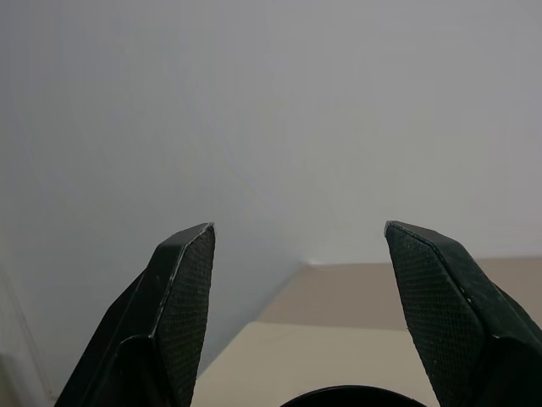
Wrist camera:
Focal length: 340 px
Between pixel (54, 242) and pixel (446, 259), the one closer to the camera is pixel (446, 259).
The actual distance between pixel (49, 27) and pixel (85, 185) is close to 37.0cm.
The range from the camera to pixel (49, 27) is 75.6cm.
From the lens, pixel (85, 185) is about 78.9cm away.
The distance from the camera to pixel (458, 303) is 6.4cm.
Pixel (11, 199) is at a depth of 87.8cm.
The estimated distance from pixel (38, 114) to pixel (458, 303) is 96.0cm.
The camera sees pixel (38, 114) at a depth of 78.3cm.
